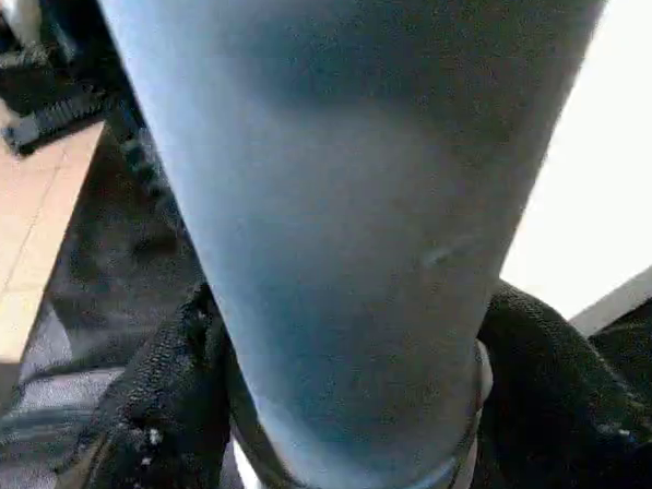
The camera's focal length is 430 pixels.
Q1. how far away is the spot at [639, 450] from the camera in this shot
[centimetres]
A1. 5.5 cm

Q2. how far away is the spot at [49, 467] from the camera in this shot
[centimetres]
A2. 12.5 cm

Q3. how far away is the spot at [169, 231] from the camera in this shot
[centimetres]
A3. 19.0 cm

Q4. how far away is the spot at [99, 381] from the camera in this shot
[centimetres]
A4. 14.2 cm

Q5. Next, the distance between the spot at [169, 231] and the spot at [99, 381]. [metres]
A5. 0.070 m

